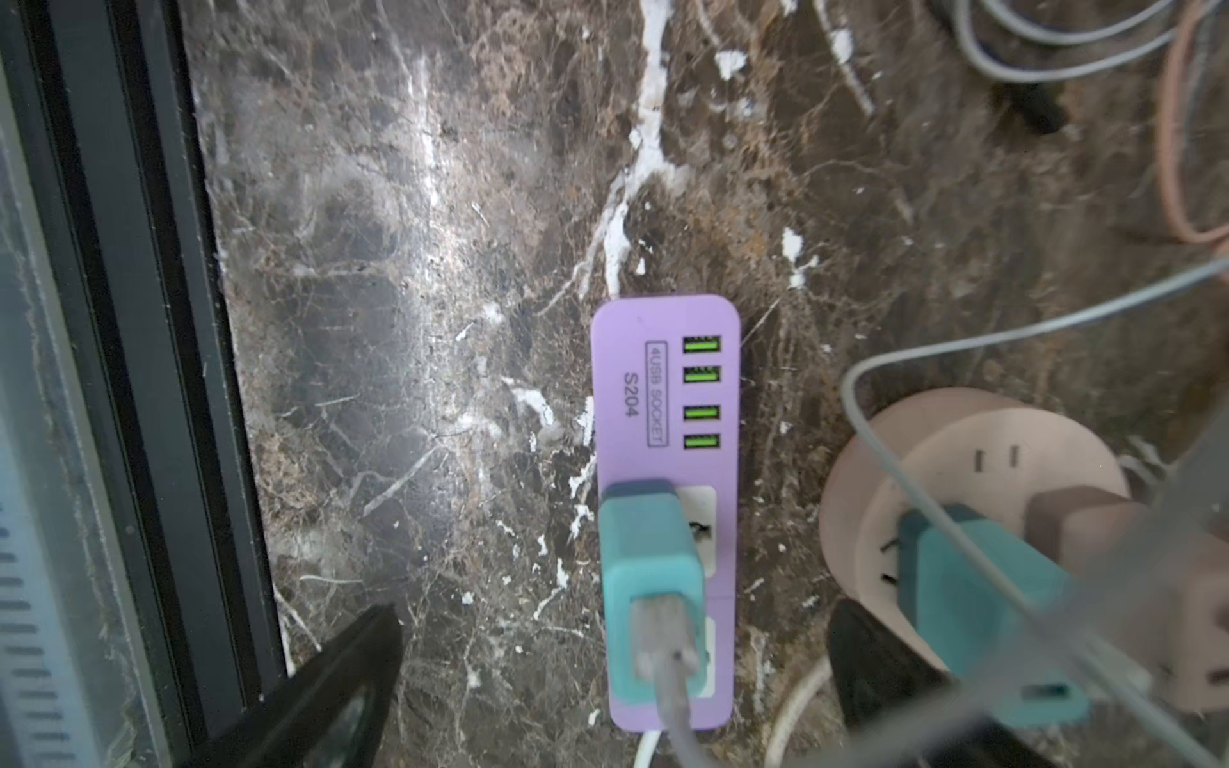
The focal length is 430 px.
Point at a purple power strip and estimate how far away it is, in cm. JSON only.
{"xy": [664, 372], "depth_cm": 14.1}
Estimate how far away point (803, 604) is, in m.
0.194
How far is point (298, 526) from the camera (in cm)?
18.5
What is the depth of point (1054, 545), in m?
0.143
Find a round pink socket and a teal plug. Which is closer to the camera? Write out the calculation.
Round pink socket: pixel (964, 452), depth ≈ 14.9 cm
Teal plug: pixel (651, 565), depth ≈ 10.6 cm
Depths: 10.6 < 14.9
Answer: teal plug
